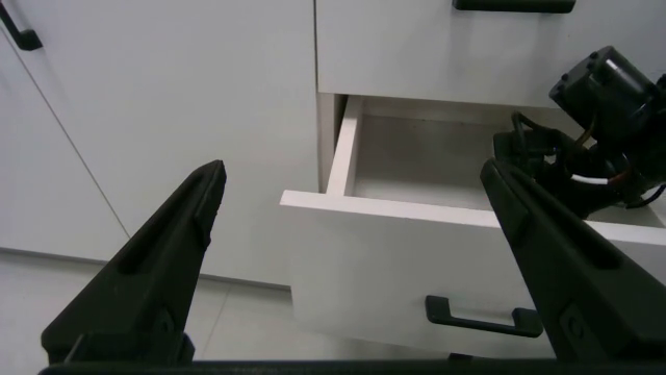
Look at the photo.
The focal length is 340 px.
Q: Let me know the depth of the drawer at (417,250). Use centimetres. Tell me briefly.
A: The camera is separated from the drawer at (417,250) by 28.8 centimetres.
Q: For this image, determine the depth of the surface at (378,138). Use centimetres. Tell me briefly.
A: The surface at (378,138) sits 63.1 centimetres from the camera.
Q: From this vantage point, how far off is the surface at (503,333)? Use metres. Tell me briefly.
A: Along the camera's viewing axis, the surface at (503,333) is 0.347 metres out.
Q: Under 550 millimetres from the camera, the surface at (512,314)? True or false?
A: True
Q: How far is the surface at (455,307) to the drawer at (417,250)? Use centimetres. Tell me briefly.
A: The estimated distance from the drawer at (417,250) to the surface at (455,307) is 9.3 centimetres.
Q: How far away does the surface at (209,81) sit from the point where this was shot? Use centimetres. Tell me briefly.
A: The surface at (209,81) has a depth from the camera of 41.7 centimetres.
